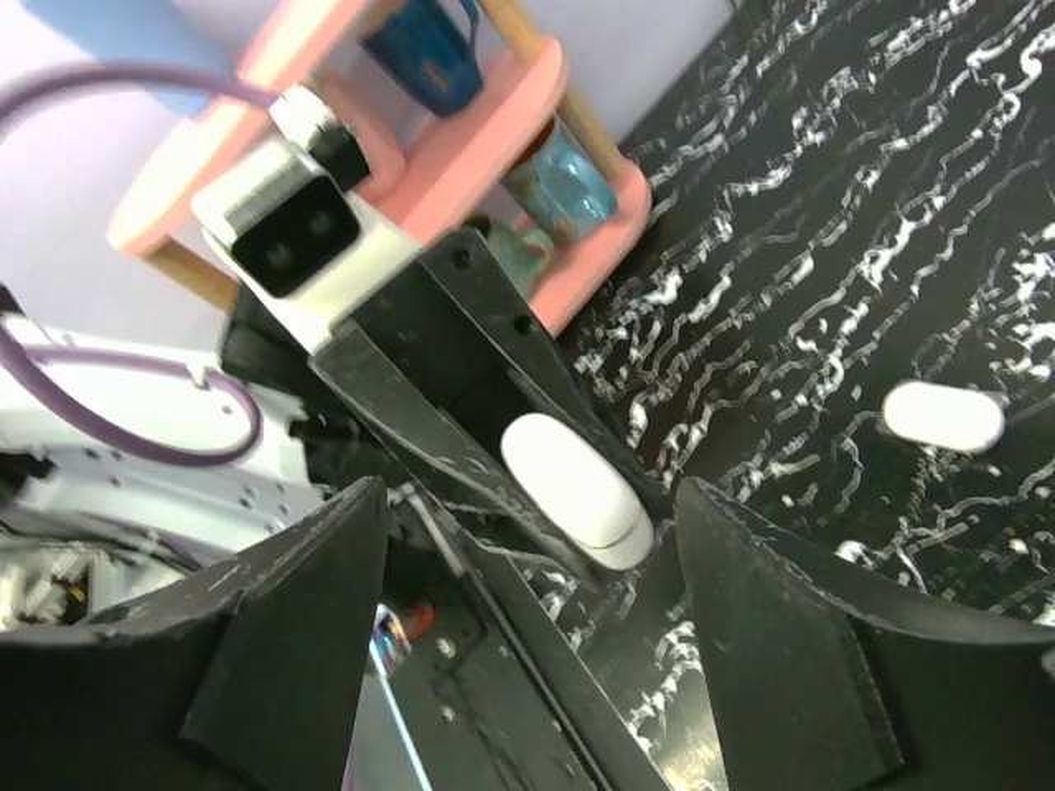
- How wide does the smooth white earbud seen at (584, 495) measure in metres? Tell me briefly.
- Best guess: 0.023 meters.
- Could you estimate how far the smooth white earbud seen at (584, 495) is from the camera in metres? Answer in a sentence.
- I'd estimate 0.183 meters.
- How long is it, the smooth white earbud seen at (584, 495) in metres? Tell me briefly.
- Roughly 0.057 meters.
